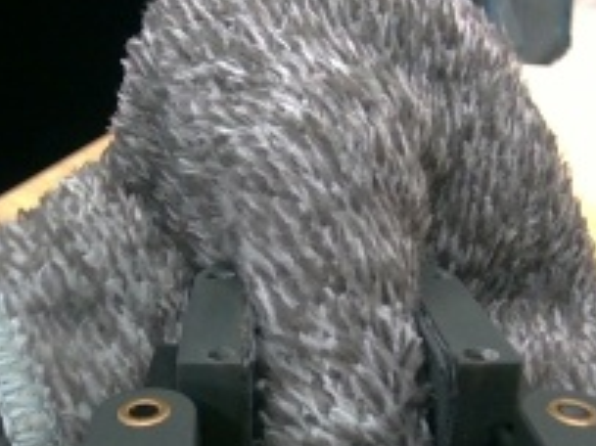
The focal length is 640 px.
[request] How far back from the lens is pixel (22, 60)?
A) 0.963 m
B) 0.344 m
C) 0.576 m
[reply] A)
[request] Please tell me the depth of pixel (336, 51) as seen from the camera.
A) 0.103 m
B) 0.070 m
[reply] A)
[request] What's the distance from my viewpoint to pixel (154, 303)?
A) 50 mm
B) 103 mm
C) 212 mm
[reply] B)
